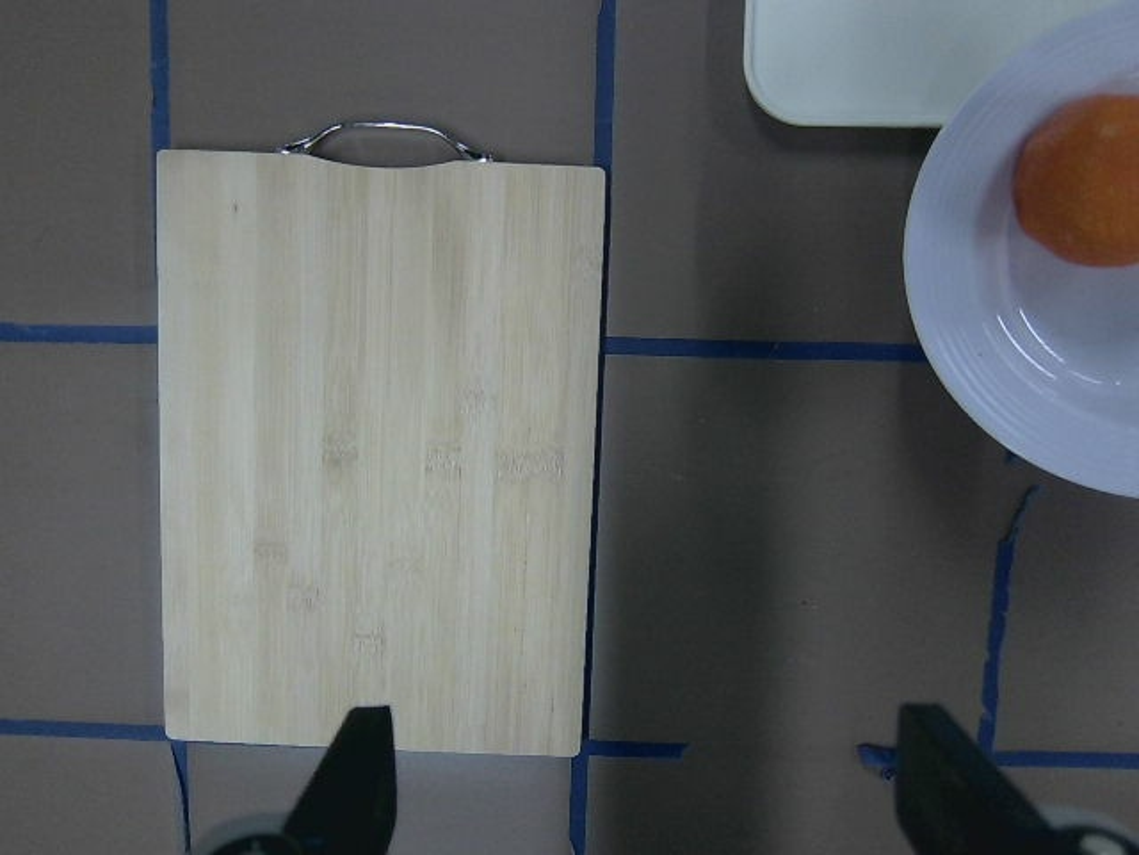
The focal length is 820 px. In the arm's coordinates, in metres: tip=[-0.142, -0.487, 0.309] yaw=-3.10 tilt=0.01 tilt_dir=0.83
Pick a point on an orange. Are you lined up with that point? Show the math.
Orange: pixel (1077, 164)
Where the gripper would land: (602, 470)
Error right in the image ≈ 0.210 m
Error up in the image ≈ 0.148 m
Image right, in the arm's axes = (cos(yaw), sin(yaw)) = (cos(-3.10), sin(-3.10)) = (-0.999, -0.042)
Image up, in the arm's axes = (-sin(yaw), cos(yaw)) = (0.042, -0.999)
Move = error right × image right + error up × image up = 0.210 × (-0.999, -0.042) + 0.148 × (0.042, -0.999) = (-0.204, -0.157) m
New position = tip + move = (-0.142, -0.487) + (-0.204, -0.157) = (-0.346, -0.644) m
Length of the move = √((-0.204)² + (-0.157)²) = 0.257 m
Lined up (within 0.02 m)? 0.257 ≥ 0.02, so no
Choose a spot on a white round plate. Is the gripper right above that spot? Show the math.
White round plate: pixel (1029, 333)
Where the gripper would land: (602, 470)
Error right in the image ≈ 0.220 m
Error up in the image ≈ 0.074 m
Image right, in the arm's axes = (cos(yaw), sin(yaw)) = (cos(-3.10), sin(-3.10)) = (-0.999, -0.042)
Image up, in the arm's axes = (-sin(yaw), cos(yaw)) = (0.042, -0.999)
Move = error right × image right + error up × image up = 0.220 × (-0.999, -0.042) + 0.074 × (0.042, -0.999) = (-0.217, -0.083) m
New position = tip + move = (-0.142, -0.487) + (-0.217, -0.083) = (-0.359, -0.570) m
Length of the move = √((-0.217)² + (-0.083)²) = 0.232 m
Lined up (within 0.02 m)? 0.232 ≥ 0.02, so no
